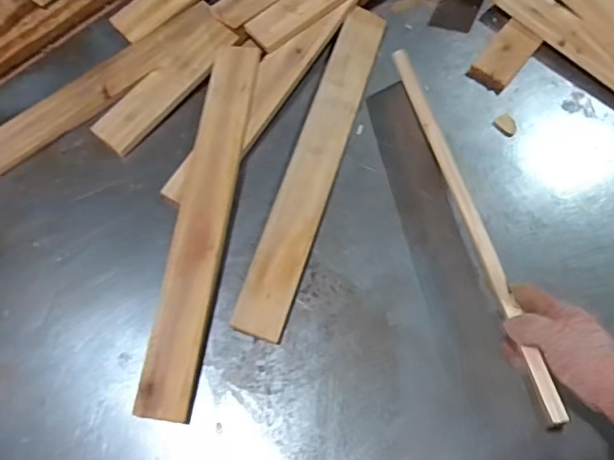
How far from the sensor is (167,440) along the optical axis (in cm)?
57.3

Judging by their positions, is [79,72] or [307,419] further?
[79,72]

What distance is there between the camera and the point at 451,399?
0.579 m

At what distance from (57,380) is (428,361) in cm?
42.1

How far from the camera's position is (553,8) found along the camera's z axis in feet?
2.486

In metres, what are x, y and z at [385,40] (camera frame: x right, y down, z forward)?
(0.116, -0.279, 0.770)

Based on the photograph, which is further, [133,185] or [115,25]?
[115,25]

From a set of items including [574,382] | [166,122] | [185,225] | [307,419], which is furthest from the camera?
[166,122]

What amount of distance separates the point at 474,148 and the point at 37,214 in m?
0.565

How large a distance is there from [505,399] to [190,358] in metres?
0.354

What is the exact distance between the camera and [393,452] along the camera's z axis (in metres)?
0.560

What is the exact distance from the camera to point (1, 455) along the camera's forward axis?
57.1cm

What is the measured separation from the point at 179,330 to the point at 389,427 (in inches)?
9.99

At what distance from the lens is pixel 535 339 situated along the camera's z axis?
0.501 m

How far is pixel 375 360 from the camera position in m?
0.599

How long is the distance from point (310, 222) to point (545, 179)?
32.0 cm

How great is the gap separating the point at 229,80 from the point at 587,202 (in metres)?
0.493

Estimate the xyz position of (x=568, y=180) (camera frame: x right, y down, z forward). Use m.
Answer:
(0.345, -0.066, 0.686)

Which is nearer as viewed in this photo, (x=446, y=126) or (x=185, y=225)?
(x=185, y=225)

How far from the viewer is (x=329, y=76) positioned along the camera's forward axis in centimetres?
71.5

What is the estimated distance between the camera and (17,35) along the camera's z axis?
733 mm

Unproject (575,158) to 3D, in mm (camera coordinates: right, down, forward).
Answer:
(361, -96, 697)

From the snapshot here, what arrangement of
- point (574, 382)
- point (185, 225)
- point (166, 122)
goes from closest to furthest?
1. point (574, 382)
2. point (185, 225)
3. point (166, 122)
